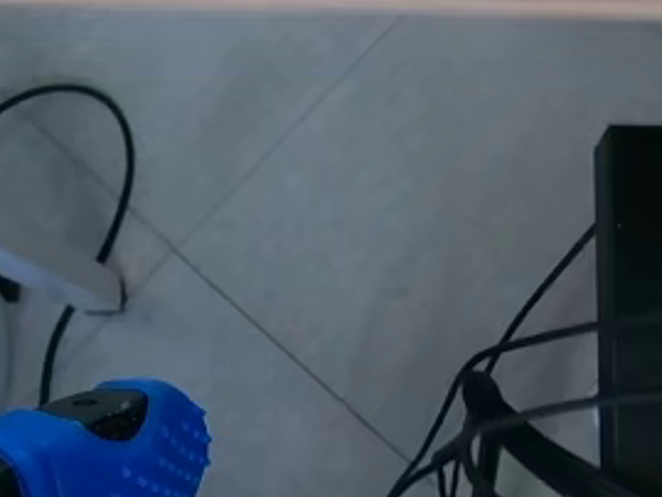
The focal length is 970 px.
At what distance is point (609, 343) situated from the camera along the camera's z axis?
14.74 inches

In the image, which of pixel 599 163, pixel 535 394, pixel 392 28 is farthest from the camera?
pixel 392 28

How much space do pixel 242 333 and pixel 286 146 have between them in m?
0.174

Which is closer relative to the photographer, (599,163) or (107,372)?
(599,163)

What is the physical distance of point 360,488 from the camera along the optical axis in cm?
85.4

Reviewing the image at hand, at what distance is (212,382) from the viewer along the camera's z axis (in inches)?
34.81

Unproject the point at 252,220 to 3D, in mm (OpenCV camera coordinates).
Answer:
(-67, -23, 907)

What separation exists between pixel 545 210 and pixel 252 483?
361mm

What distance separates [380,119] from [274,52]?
0.369ft

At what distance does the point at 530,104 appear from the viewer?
0.901 metres

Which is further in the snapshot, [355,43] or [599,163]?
[355,43]

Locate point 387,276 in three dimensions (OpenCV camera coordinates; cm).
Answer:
(5.2, 2.6, 88.6)

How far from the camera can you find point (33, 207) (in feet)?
3.042

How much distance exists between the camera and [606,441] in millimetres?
371

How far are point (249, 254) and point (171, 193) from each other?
8.9cm

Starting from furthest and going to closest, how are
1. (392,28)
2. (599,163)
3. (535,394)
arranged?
(392,28) > (535,394) > (599,163)

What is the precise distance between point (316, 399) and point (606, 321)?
0.523 metres

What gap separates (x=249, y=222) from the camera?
90.7 centimetres

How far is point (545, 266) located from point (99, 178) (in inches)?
15.96

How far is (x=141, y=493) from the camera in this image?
10.3 cm

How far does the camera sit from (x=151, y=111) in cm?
93.3

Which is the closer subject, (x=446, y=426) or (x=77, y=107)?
(x=446, y=426)

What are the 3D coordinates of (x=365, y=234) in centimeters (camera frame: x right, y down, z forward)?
(3.3, -1.1, 89.5)
